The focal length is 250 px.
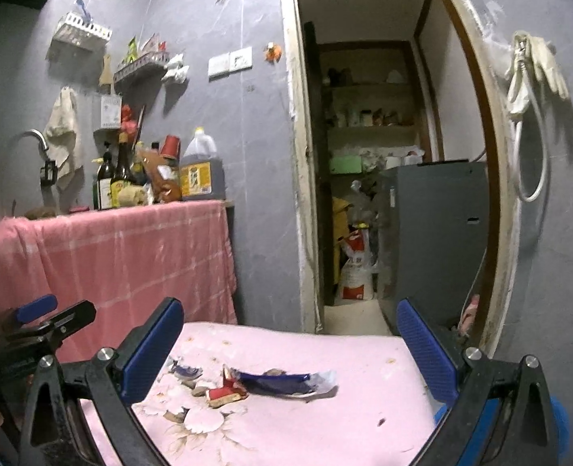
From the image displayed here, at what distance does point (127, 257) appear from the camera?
0.372m

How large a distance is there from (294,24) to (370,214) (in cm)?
130.8

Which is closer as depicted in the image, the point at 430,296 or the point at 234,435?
the point at 234,435

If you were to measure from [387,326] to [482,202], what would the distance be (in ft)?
2.750

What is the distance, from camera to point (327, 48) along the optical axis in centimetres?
173.0

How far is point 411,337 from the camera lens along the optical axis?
0.087 metres

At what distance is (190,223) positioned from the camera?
0.556 metres

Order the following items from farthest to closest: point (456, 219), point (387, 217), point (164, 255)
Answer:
point (387, 217) > point (456, 219) > point (164, 255)

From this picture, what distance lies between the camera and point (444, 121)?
135.8 centimetres

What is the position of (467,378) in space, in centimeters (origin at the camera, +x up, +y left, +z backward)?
(-4.5, -5.5, -5.1)

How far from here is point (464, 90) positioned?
3.113ft

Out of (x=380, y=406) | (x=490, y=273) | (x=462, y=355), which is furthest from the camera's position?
(x=490, y=273)

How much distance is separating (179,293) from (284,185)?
0.438 metres

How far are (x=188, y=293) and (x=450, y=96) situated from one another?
1.759 m

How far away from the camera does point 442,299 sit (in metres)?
1.013

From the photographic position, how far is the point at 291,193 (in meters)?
0.750

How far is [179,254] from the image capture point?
20.38 inches

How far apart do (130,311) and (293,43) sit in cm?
89.5

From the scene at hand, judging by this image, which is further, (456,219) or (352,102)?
(352,102)

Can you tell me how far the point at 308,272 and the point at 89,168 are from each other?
91.2cm

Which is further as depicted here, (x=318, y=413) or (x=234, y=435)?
(x=318, y=413)

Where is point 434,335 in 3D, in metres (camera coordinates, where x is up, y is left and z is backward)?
(-0.037, -0.053, -0.072)

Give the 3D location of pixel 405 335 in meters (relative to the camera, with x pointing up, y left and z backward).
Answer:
(-0.044, -0.052, -0.092)
